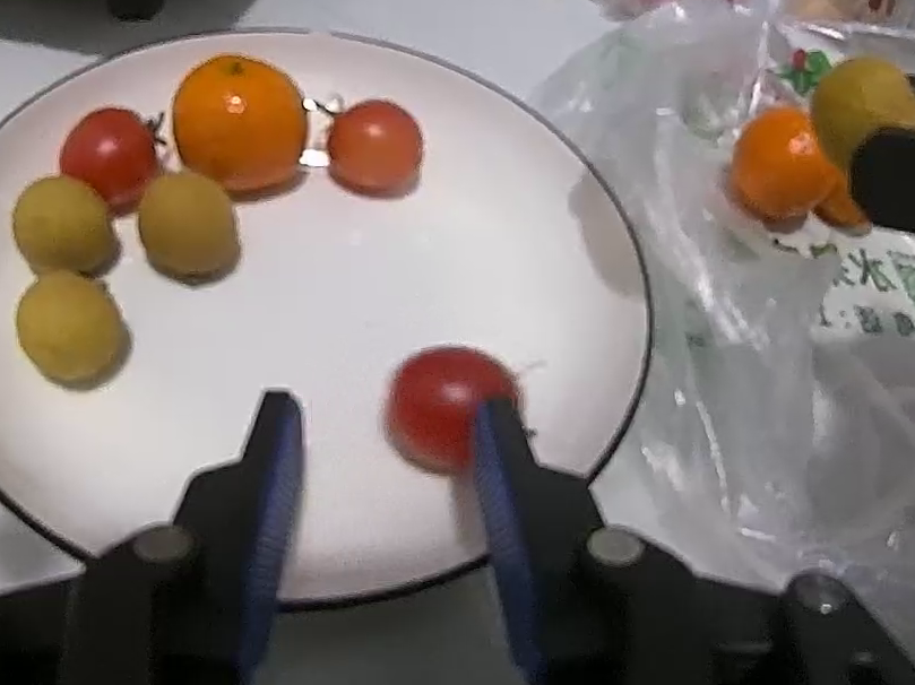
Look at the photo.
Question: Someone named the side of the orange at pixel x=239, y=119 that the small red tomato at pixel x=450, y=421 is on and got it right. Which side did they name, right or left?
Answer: right

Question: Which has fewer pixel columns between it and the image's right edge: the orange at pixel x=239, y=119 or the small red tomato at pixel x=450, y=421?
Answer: the small red tomato

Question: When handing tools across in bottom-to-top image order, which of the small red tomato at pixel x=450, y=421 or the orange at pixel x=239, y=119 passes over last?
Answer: the orange

